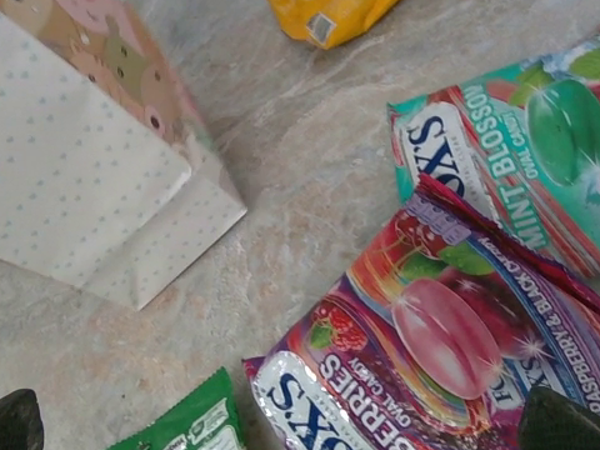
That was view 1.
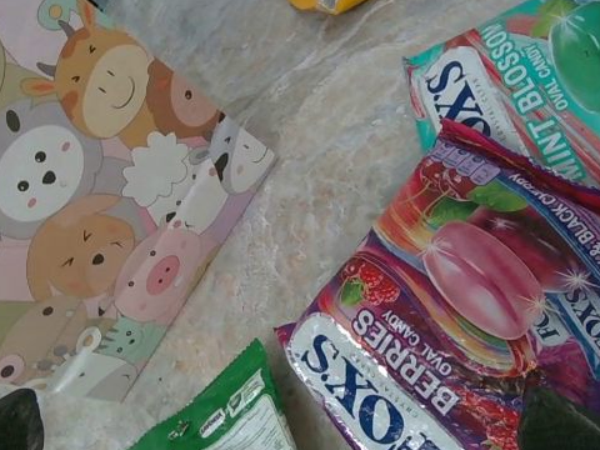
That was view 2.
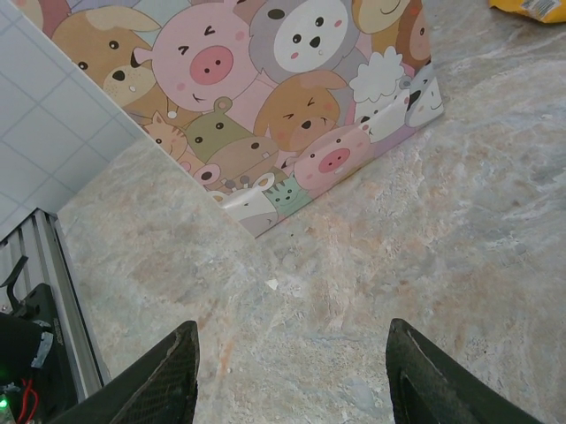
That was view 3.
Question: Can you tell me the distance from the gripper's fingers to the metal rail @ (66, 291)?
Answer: I estimate 16.8 inches.

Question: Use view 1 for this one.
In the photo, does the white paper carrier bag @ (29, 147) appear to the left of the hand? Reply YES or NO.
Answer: YES.

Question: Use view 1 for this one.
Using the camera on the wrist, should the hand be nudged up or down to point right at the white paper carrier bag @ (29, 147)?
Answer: Go up.

